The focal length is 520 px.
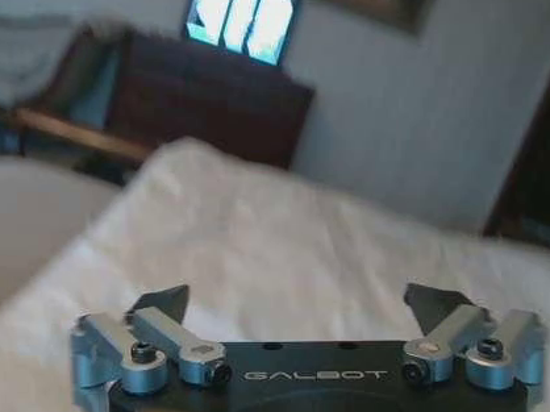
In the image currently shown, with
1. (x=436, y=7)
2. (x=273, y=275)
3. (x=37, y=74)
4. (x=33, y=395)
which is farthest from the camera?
(x=436, y=7)

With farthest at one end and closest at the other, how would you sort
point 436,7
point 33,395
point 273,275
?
point 436,7 > point 273,275 > point 33,395

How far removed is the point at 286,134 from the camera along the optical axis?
3188 mm

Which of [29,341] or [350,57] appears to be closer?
[29,341]

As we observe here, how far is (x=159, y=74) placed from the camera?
304.9 cm

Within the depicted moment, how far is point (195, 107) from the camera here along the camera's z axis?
311.6 centimetres

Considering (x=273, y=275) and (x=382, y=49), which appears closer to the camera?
(x=273, y=275)

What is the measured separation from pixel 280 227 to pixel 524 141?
3104mm

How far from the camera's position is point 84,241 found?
816mm

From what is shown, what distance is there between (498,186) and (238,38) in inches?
85.62

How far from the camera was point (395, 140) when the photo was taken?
371.6cm

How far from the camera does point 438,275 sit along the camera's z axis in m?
1.28

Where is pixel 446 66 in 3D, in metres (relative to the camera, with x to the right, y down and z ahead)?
(1.201, -0.977, 3.580)

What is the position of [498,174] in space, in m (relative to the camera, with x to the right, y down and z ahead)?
(1.646, -0.235, 3.819)

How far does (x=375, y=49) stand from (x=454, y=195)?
48.44 inches

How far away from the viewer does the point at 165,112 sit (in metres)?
3.12

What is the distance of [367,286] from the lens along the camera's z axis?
3.360ft

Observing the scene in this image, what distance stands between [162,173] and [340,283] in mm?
553

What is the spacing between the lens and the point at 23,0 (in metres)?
3.33

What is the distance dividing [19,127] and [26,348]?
1.34 metres

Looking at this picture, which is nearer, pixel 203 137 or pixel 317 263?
pixel 317 263

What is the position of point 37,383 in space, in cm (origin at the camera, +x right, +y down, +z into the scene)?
(-22.1, 16.5, 48.7)

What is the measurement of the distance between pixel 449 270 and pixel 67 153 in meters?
2.68
